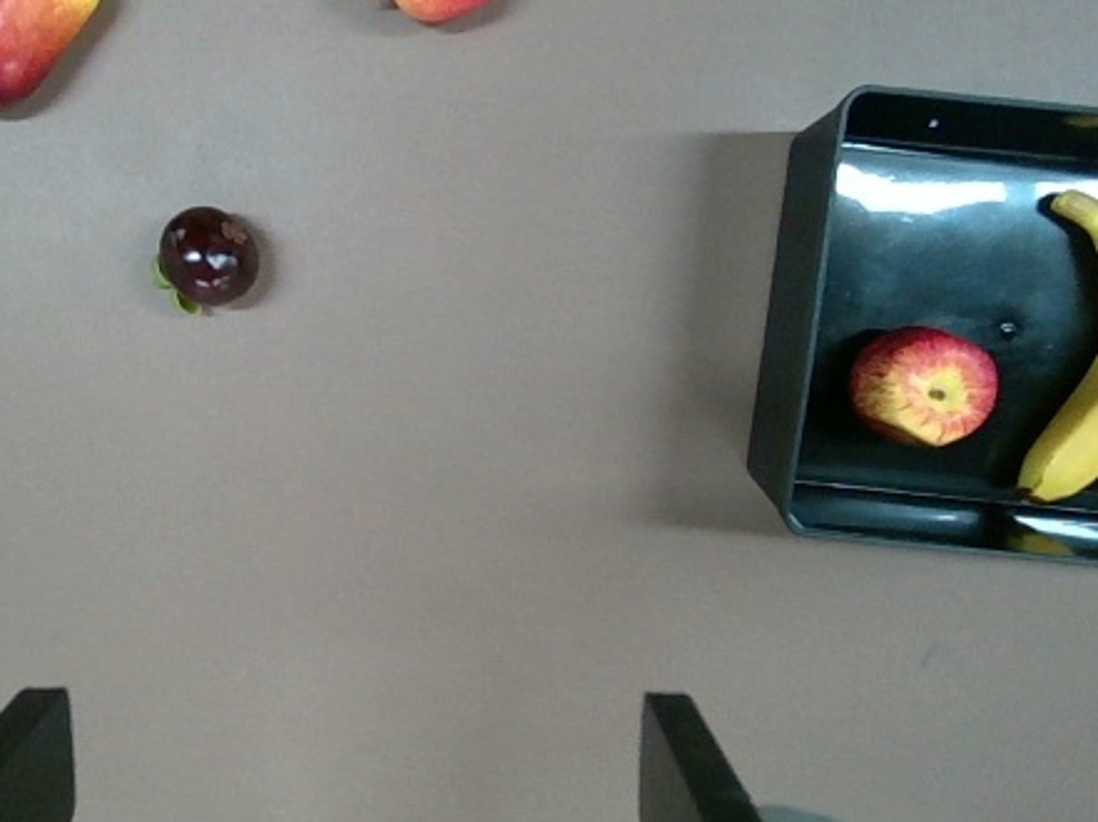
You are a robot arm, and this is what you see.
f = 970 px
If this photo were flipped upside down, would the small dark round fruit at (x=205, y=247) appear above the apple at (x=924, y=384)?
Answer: no
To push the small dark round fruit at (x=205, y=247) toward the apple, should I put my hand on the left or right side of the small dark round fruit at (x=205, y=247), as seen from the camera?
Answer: left
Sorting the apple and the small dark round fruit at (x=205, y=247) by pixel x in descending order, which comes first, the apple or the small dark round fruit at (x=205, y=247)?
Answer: the apple
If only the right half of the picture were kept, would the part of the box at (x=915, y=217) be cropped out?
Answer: no
